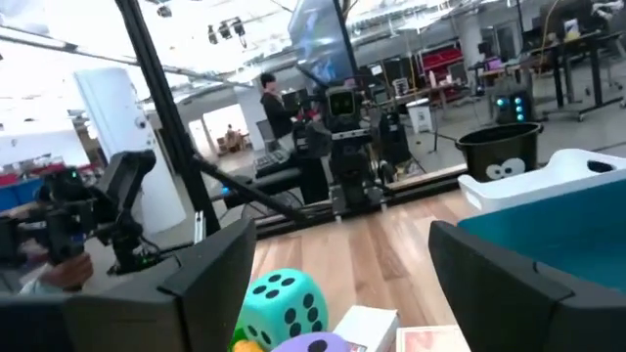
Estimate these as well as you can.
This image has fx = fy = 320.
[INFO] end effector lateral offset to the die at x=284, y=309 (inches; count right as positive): -1.7
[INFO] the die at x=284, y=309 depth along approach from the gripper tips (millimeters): 177
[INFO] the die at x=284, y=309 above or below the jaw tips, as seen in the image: below
